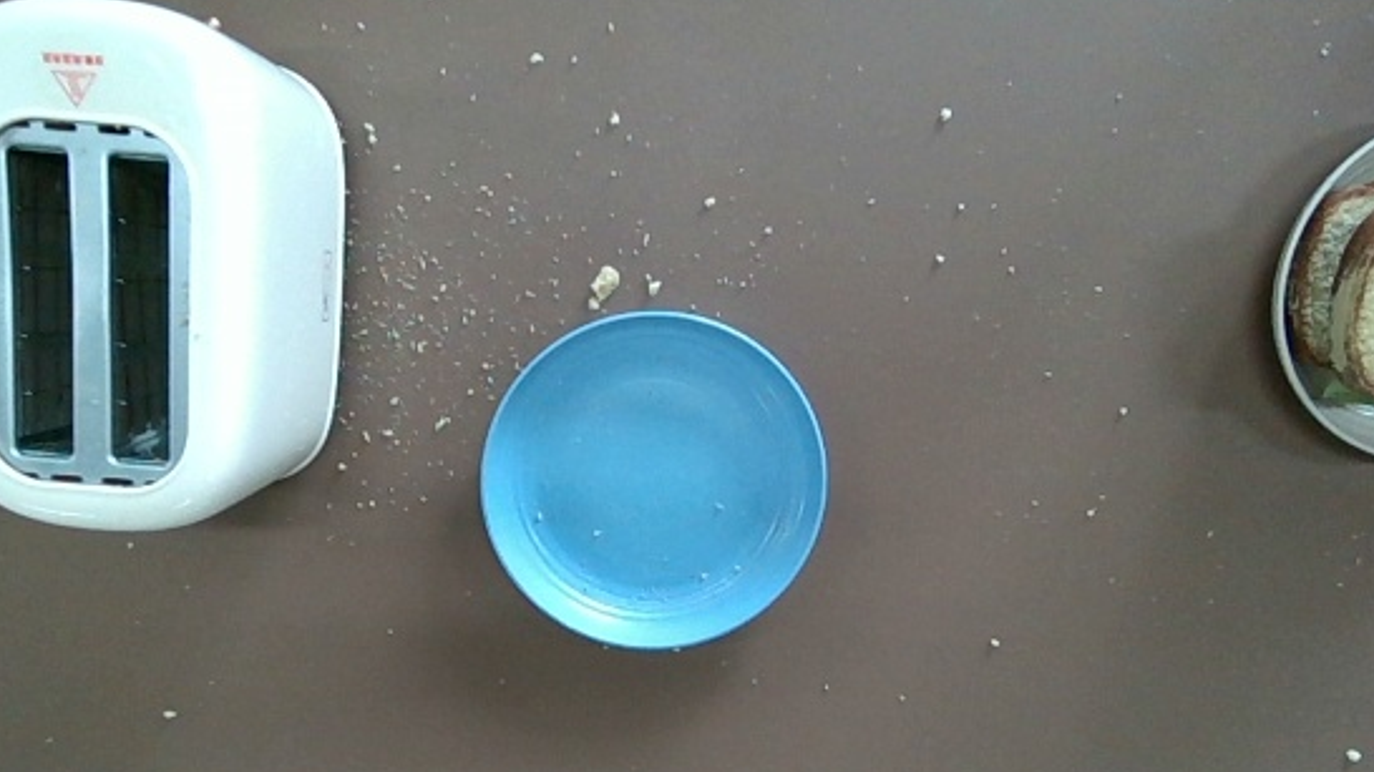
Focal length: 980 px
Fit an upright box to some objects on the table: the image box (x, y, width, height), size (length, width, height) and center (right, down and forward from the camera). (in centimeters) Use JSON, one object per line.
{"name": "blue plate", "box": [481, 312, 347, 337], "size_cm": [19.1, 19.0, 2.1], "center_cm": [-2.0, 5.5, 56.6]}

